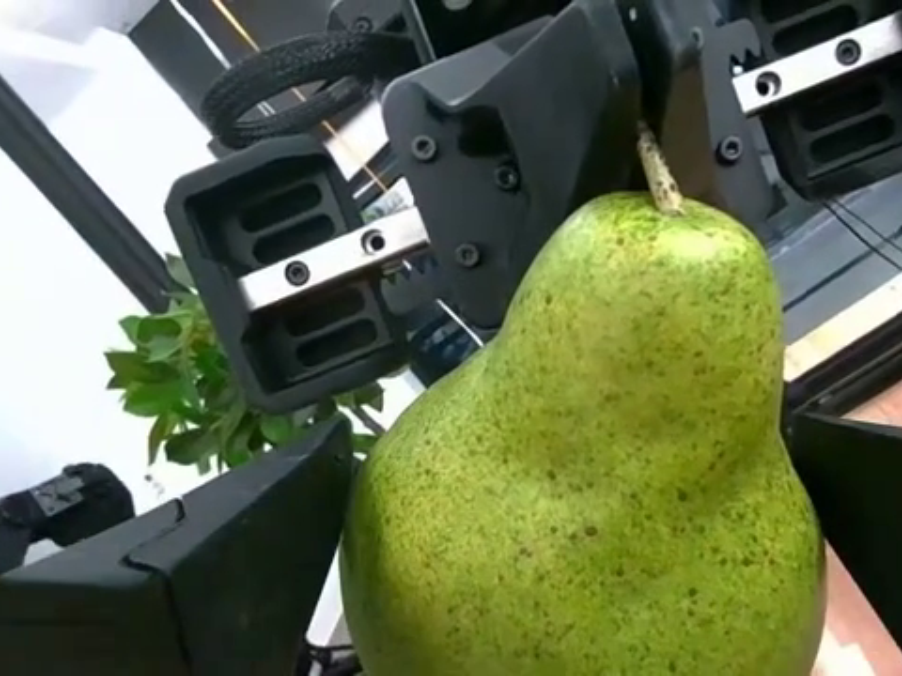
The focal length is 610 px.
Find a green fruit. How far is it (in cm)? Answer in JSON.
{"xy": [583, 541], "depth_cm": 8.3}
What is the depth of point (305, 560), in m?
0.086
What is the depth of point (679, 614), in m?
0.083
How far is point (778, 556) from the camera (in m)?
0.085
